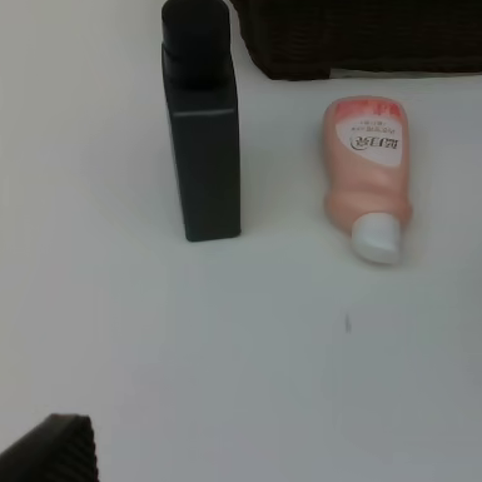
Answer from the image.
Question: Scanning the photo from its right edge to its left, does the centre come before or after the bottle at [366, 128]?
a: after
b: before
Answer: a

Question: The bottle at [366, 128] should sit in the middle of the final image. Trimming is not allowed, only adding canvas: which side, right or left?
a: left
b: right
Answer: b

